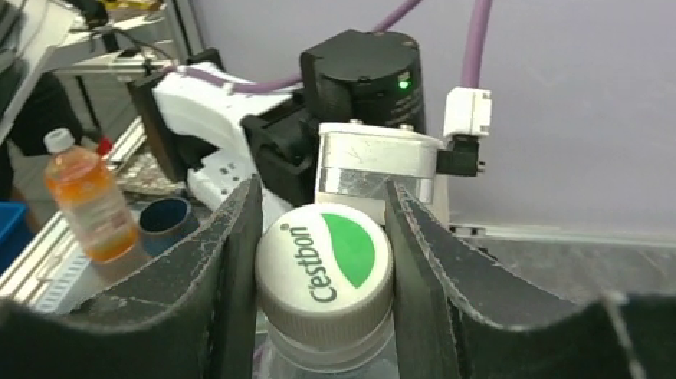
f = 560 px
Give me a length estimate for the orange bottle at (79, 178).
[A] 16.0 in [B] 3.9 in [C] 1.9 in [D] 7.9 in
D
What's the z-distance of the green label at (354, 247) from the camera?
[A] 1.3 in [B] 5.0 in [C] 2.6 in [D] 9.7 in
B
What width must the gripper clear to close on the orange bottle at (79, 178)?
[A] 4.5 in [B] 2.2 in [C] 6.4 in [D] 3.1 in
D
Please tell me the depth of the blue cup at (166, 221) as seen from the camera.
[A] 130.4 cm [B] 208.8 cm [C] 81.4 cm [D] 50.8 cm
C
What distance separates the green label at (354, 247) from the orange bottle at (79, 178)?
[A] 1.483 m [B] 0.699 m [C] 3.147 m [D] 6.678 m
B
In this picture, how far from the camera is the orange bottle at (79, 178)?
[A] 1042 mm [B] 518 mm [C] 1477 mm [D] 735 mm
D
